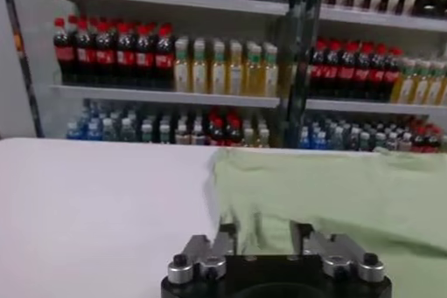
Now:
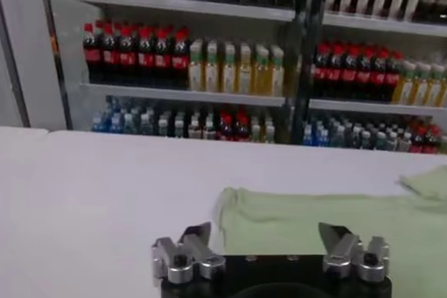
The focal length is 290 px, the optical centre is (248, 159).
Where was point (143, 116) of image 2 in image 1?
[124, 121]
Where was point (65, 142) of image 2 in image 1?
[18, 154]
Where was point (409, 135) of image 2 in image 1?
[409, 135]
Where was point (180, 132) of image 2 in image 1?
[166, 137]
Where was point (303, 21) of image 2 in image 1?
[297, 15]
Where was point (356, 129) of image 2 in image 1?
[355, 130]
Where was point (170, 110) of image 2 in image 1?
[154, 114]
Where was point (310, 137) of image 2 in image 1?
[306, 140]
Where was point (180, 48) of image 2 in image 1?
[164, 45]
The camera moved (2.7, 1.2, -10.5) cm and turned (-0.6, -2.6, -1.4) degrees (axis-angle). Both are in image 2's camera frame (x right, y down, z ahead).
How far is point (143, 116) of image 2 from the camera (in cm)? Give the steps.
Match in image 1: (124, 121)
Lens distortion: small
With the camera's turn undone = (124, 121) rotated by (0.6, 2.6, 1.4) degrees = (140, 116)
Shift in x = 140 − 143 = -3 px, too small to triangulate
Depth by eye ≈ 131.1 cm
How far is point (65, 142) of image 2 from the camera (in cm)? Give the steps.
Match in image 1: (18, 154)
Lens distortion: small
With the camera's turn undone = (18, 154) rotated by (0.6, 2.6, 1.4) degrees = (39, 146)
Shift in x = 39 − 65 = -26 px
Pixels from centre = 39 − 248 = -209 px
Depth = (focal length × move right − pixels from centre × move ahead) / shift = (290 × 2.7 − (-209) × (-10.5)) / (-26) = (783 − 2194.5) / (-26) = -1411.5 / (-26) = 54.3 cm
